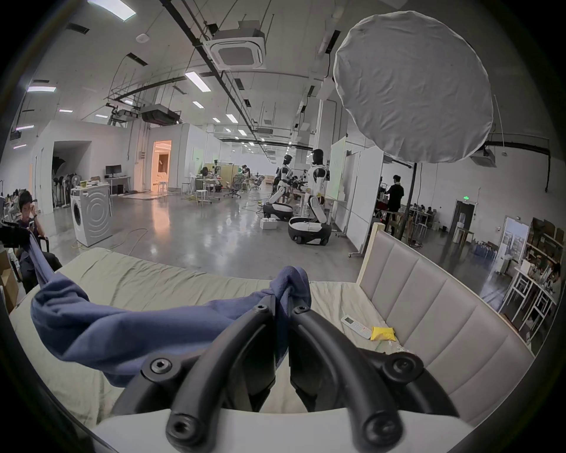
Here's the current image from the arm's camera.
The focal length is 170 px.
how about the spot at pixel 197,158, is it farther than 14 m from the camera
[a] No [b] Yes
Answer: [a]
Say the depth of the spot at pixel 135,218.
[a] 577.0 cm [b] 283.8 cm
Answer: [b]
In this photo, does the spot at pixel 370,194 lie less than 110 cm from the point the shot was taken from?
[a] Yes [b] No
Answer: [b]
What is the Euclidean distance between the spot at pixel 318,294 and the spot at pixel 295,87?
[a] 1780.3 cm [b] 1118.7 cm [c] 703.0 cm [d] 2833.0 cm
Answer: [c]
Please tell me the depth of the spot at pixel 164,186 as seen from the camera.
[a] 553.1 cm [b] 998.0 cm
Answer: [a]
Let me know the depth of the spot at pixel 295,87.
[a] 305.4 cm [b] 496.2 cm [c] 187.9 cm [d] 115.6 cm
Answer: [b]
